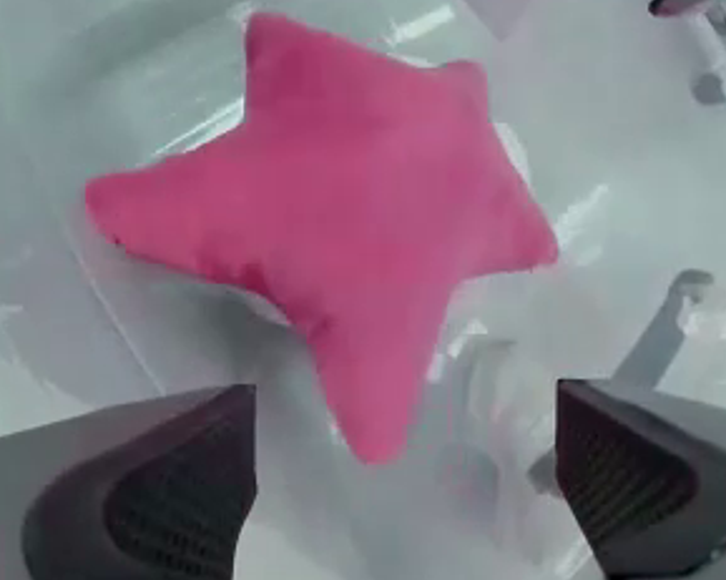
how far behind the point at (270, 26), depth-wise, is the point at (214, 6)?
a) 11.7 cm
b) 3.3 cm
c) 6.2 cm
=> a
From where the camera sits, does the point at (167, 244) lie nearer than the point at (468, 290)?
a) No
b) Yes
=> b
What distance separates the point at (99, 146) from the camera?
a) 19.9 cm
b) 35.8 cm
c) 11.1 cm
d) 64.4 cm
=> b
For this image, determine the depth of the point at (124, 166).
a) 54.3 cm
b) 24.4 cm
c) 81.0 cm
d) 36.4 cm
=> d
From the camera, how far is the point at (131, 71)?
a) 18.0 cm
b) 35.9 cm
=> b
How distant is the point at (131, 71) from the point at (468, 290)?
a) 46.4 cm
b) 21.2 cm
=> a
